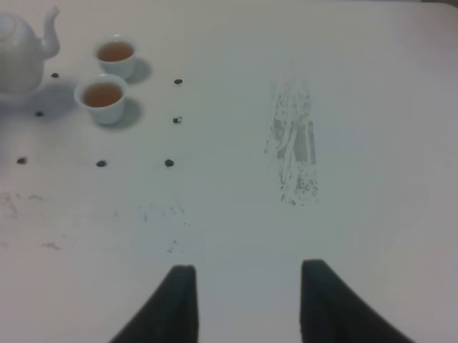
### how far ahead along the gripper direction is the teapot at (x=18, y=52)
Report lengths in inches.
14.6in in the pointing direction.

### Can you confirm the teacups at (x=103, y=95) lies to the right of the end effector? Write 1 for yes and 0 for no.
0

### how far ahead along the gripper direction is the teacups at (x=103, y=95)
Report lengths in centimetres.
It's 40.8cm.

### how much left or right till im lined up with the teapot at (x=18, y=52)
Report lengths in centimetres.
20.9cm left, approximately.

